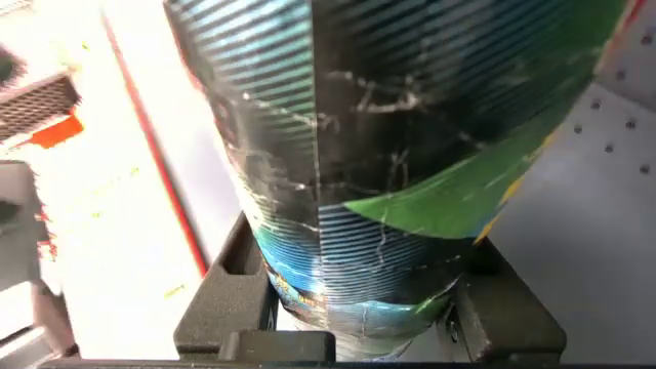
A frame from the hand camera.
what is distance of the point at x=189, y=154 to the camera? 12.8 in.
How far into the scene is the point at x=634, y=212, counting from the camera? 9.3 in.
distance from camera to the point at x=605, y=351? 7.6 in.
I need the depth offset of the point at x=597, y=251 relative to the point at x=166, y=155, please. -4.1 in.
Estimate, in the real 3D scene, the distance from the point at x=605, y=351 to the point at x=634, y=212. 4.1 in.
